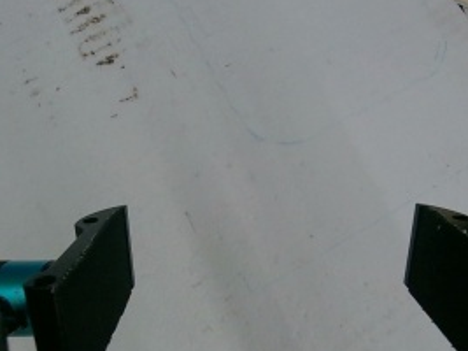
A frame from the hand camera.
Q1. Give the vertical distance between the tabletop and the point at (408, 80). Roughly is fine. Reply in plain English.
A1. Relative to the tabletop, the height of the point at (408, 80) is 0 millimeters.

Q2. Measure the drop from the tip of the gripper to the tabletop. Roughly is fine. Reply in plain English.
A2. The tool tip's height over the tabletop is 132 millimeters.

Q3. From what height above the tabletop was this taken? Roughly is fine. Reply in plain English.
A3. The camera is 242 millimeters above the tabletop.

